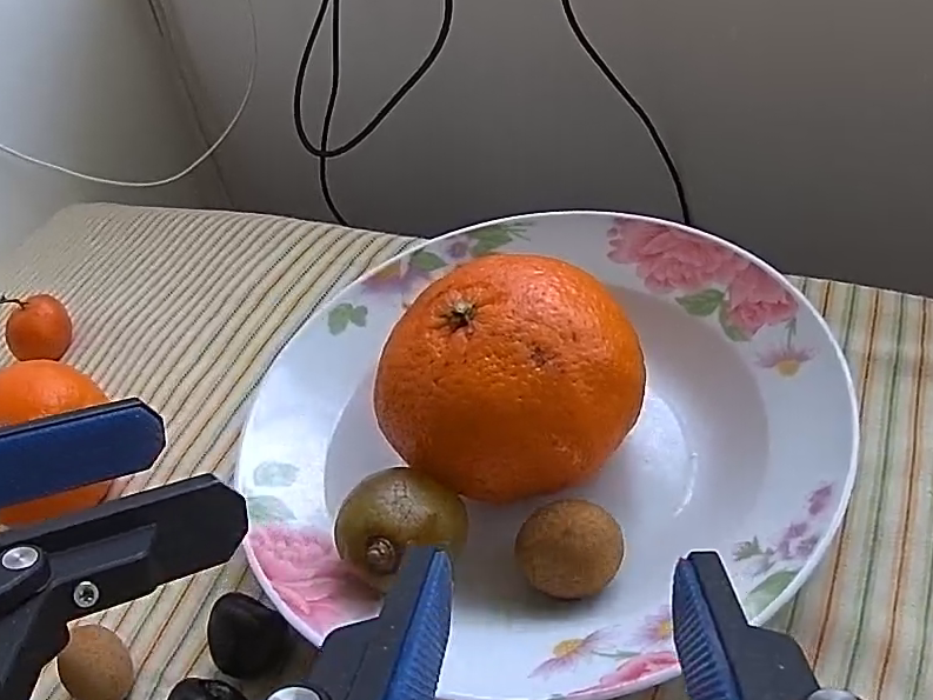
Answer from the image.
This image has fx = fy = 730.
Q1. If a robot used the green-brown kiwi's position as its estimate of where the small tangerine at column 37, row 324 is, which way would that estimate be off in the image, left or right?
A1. right

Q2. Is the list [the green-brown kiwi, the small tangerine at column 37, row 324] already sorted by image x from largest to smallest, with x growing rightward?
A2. yes

